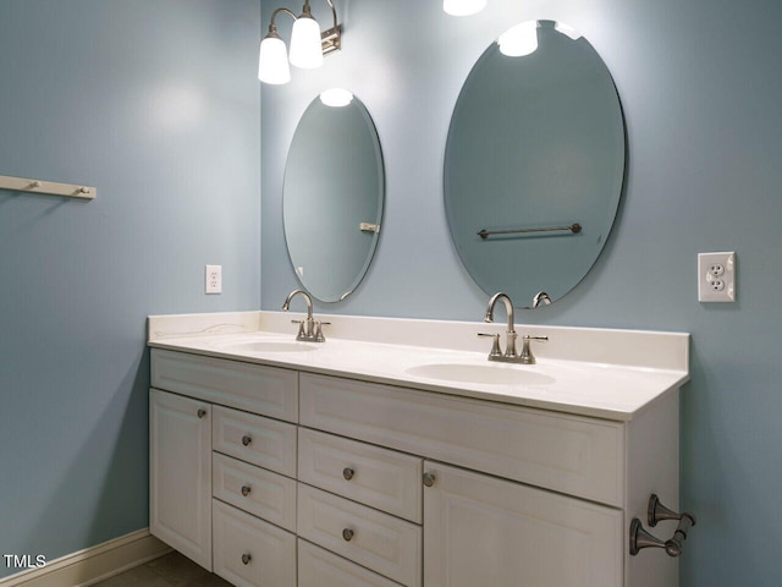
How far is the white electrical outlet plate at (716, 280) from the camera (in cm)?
119.1
